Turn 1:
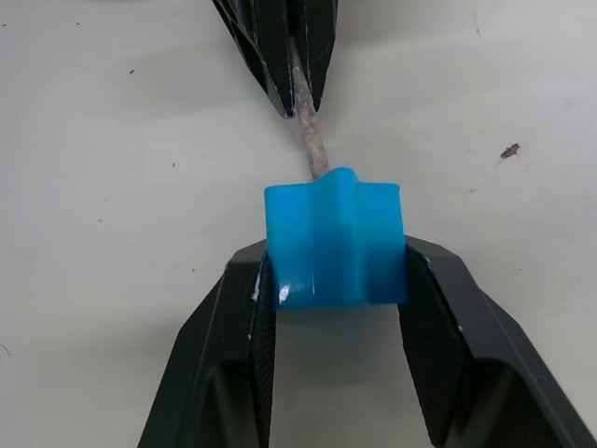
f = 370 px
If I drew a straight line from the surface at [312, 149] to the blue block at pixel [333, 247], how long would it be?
about 34 mm
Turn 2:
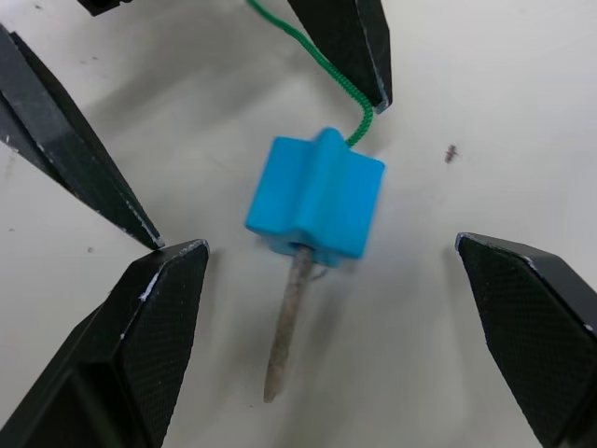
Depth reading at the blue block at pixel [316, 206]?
about 90 mm
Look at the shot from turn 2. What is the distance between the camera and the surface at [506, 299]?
about 79 mm
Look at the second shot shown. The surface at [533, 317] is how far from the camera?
about 70 mm
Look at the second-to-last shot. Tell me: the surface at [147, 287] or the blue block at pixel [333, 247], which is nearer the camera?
the blue block at pixel [333, 247]
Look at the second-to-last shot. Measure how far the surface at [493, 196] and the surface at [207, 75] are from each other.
about 96 mm
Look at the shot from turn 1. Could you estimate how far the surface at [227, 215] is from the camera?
about 106 mm
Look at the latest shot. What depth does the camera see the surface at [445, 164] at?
about 120 mm
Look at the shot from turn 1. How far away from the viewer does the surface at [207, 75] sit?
about 118 mm
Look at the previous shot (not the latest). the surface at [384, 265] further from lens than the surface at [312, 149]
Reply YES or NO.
NO
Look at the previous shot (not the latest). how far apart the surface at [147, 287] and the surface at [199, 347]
about 46 mm
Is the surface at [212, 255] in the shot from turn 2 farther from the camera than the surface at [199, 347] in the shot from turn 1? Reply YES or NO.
YES
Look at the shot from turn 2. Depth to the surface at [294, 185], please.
about 95 mm
